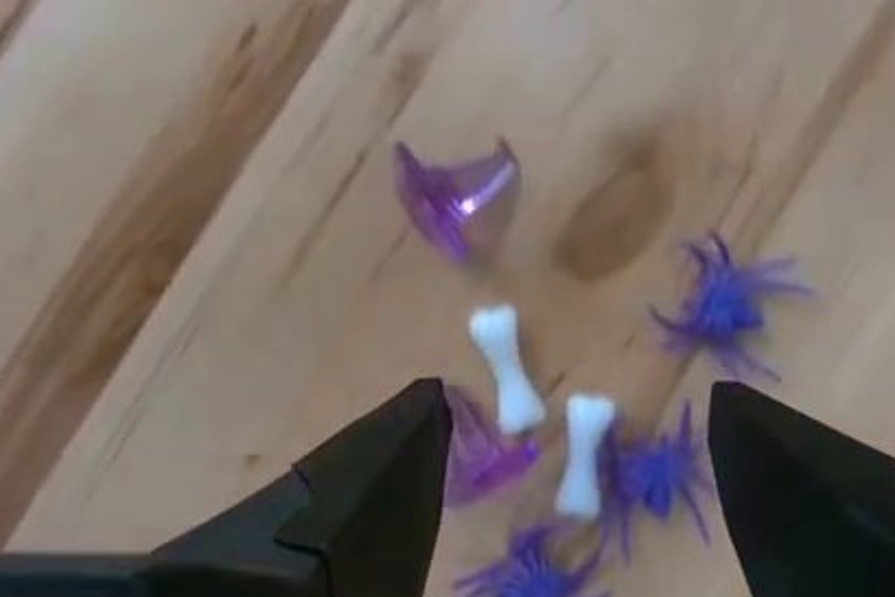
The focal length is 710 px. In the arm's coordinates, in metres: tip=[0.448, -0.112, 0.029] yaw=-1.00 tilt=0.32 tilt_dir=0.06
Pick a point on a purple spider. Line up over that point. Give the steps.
Purple spider: at (721, 311)
Where the gripper would land: (546, 377)
Gap right in the picture ≈ 0.037 m
Gap up in the picture ≈ 0.012 m
Picture right, in the arm's axes = (cos(yaw), sin(yaw)) = (cos(-1.00), sin(-1.00)) = (0.540, -0.841)
Picture up, in the arm's axes = (-sin(yaw), cos(yaw)) = (0.841, 0.540)
Move = gap right · picture right + gap up · picture up = 0.037 · (0.540, -0.841) + 0.012 · (0.841, 0.540) = (0.030, -0.025) m
Target = tip + move = (0.448, -0.112) + (0.030, -0.025) = (0.478, -0.137) m
Distance to move = √(0.030² + (-0.025)²) = 0.039 m
Already lined up (within 0.02 m)? 0.039 ≥ 0.02, so no
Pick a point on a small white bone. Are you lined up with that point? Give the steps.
Small white bone: at (491, 320)
Where the gripper would land: (546, 377)
Gap right in the picture ≈ -0.011 m
Gap up in the picture ≈ 0.012 m
Picture right, in the arm's axes = (cos(yaw), sin(yaw)) = (cos(-1.00), sin(-1.00)) = (0.540, -0.841)
Picture up, in the arm's axes = (-sin(yaw), cos(yaw)) = (0.841, 0.540)
Move = gap right · picture right + gap up · picture up = -0.011 · (0.540, -0.841) + 0.012 · (0.841, 0.540) = (0.004, 0.016) m
Target = tip + move = (0.448, -0.112) + (0.004, 0.016) = (0.452, -0.096) m
Distance to move = √(0.004² + 0.016²) = 0.016 m
Lined up (within 0.02 m)? 0.016 < 0.02, so yes
